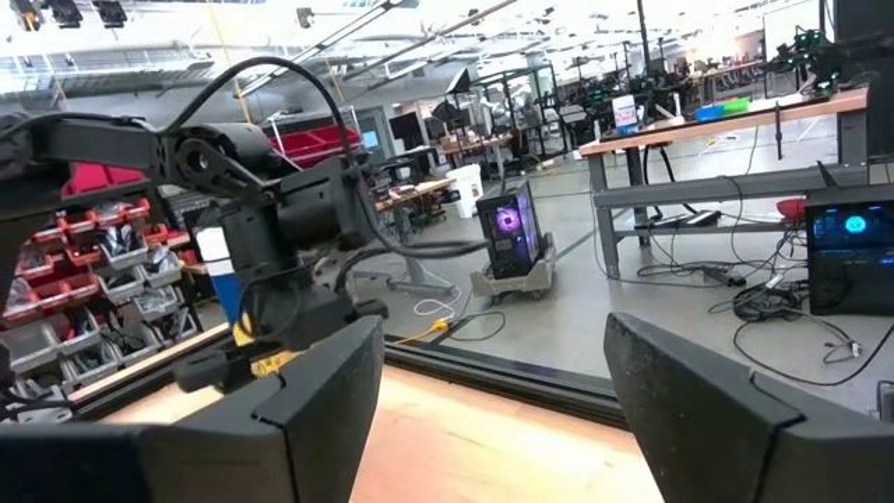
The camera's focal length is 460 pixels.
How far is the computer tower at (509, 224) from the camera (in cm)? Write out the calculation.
True span ~ 47.9 cm
Edges: (503, 194), (521, 276)
Span in pixels = sqrt((521 - 503)**2 + (276 - 194)**2) = 84 px
Depth = focal length * true span / span in pixels = 460 * 47.9 / 84 = 262.3 cm
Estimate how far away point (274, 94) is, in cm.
470.2
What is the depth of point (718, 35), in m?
4.068
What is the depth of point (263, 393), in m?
0.067
